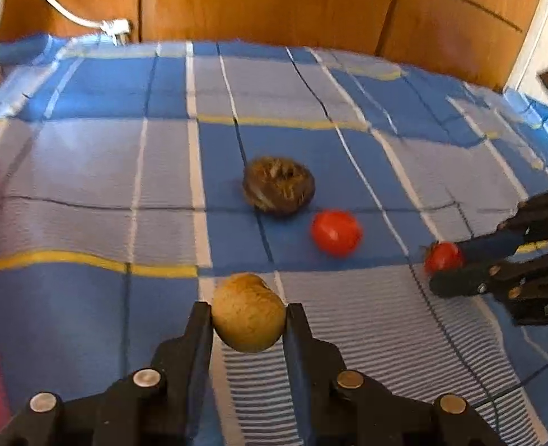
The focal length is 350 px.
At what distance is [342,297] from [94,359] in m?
0.13

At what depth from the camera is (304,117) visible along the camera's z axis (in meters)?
0.32

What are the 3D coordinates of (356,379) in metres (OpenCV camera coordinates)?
(0.022, 0.039, 0.079)

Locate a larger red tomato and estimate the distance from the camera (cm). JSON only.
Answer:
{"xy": [335, 231], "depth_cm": 19.6}

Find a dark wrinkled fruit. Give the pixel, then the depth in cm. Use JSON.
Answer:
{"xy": [277, 186], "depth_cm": 21.0}

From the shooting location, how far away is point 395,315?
0.18 m

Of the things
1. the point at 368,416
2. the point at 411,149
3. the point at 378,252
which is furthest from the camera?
the point at 411,149

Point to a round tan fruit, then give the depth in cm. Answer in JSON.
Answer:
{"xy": [248, 311], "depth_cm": 10.6}

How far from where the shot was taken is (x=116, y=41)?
381mm

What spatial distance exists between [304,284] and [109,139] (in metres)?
0.18

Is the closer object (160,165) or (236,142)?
(160,165)

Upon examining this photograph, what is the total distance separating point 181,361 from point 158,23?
478 mm

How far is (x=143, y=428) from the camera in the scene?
6.0cm

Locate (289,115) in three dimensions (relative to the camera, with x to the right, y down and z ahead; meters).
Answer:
(0.016, -0.101, 0.313)

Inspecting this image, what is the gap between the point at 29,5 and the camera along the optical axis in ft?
1.03

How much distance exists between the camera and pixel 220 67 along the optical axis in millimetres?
364

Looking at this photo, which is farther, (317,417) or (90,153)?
(90,153)

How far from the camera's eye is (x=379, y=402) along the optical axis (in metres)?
0.07

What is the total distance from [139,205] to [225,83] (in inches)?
7.67

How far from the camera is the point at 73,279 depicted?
146 mm
